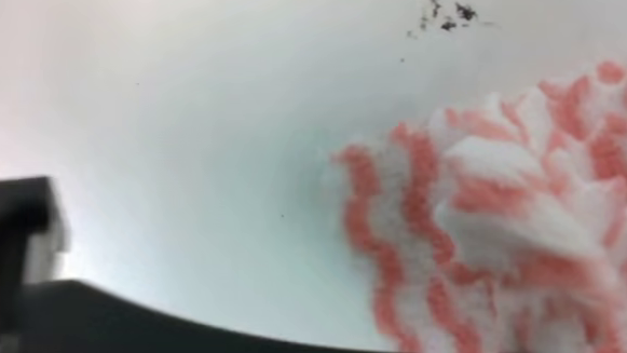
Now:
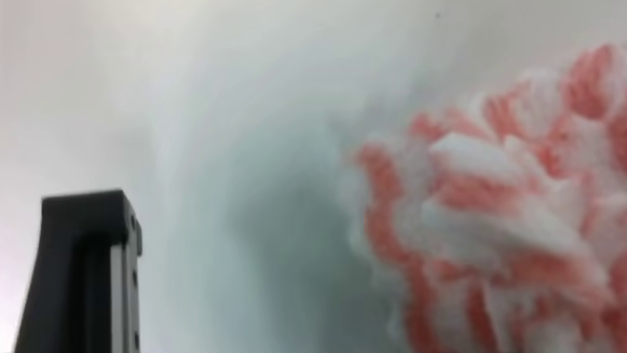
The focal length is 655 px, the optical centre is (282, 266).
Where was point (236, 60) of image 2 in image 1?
[223, 79]
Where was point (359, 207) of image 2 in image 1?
[332, 211]
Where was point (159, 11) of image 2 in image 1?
[153, 34]
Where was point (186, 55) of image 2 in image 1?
[177, 74]
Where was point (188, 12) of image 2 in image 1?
[179, 36]
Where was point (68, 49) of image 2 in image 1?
[69, 67]
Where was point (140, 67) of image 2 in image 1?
[135, 84]
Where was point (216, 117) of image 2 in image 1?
[204, 129]
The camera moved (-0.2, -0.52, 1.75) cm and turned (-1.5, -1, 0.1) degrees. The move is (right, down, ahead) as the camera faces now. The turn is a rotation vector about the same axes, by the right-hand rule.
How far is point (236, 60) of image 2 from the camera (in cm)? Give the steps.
Same point in image 1: (223, 79)
Lens distortion: small
With the camera's turn undone = (223, 79) rotated by (1.5, 1, -0.1) degrees = (234, 61)
Shift in x = 234 − 236 = -2 px, too small to triangulate
Depth by eye ≈ 16.4 cm
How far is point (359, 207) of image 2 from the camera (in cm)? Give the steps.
Same point in image 1: (332, 211)
Lens distortion: small
With the camera's turn undone = (332, 211) rotated by (1.5, 1, -0.1) degrees = (344, 193)
Shift in x = 344 − 359 = -15 px
Pixels from centre = 344 − 282 = 62 px
Depth = (focal length × move right − pixels from centre × move ahead) ÷ shift = (655 × (-0.2) − 62 × 1.75) ÷ (-15) = (-131 − 108.5) ÷ (-15) = -239.5 ÷ (-15) = 16.0 cm
